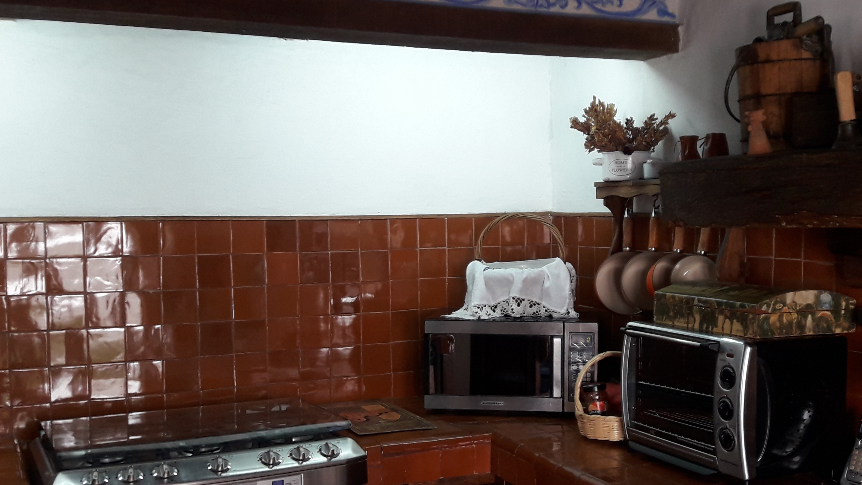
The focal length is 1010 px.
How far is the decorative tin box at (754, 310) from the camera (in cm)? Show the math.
Opposite edges: (654, 305), (854, 319)
Real size ≈ 49.9 cm
Size in the image = √((854 − 654)² + (319 − 305)²) = 200 px
Depth = focal length × real size / size in the image = 1010 × 49.9 / 200 = 252.0 cm
